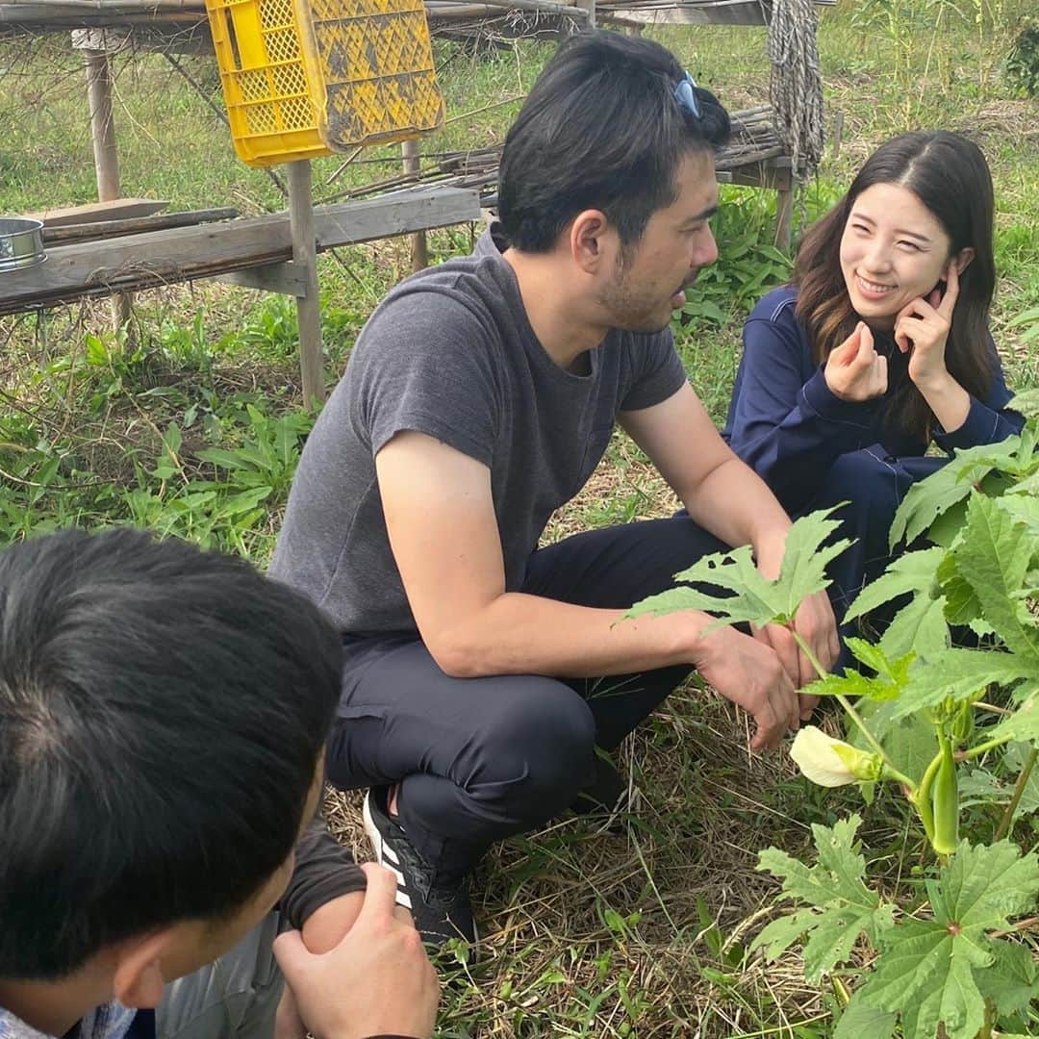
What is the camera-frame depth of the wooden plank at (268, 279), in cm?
396.1
